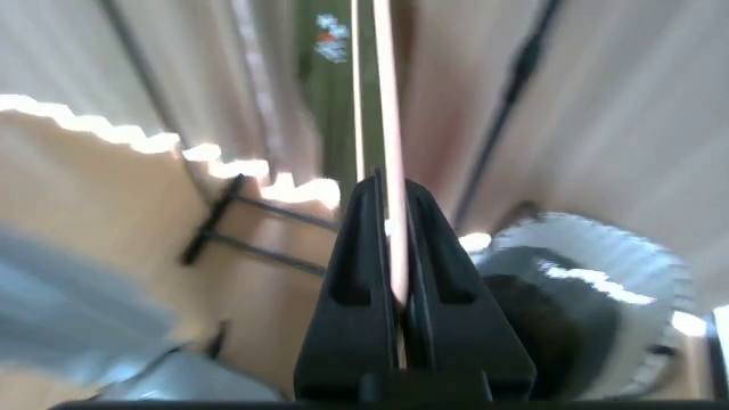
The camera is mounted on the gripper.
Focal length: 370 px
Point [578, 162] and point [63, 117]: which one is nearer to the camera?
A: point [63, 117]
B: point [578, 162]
B: point [578, 162]
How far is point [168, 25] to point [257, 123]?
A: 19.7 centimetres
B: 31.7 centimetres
B: 31.7 centimetres
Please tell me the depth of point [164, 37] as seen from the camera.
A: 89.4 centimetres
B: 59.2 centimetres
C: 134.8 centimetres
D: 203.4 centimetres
A: 89.4 centimetres
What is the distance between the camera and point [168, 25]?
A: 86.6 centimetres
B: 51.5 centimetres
A: 86.6 centimetres
